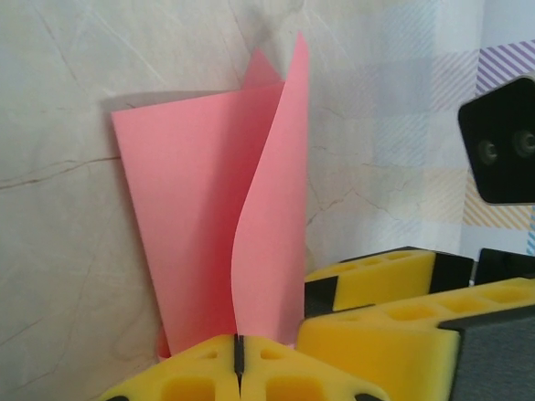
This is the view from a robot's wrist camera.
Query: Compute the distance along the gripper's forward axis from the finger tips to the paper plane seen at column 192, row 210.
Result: The paper plane seen at column 192, row 210: 16mm.
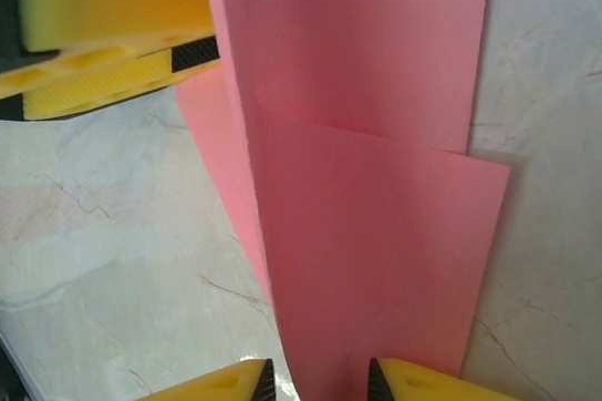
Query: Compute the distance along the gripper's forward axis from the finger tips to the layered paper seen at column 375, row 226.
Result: The layered paper seen at column 375, row 226: 9mm.
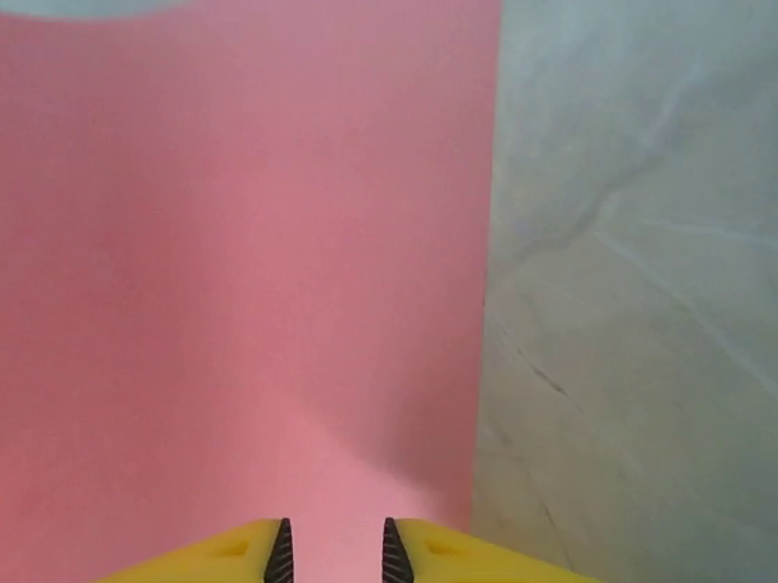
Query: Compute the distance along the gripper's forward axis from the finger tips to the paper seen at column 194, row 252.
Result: The paper seen at column 194, row 252: 29mm.
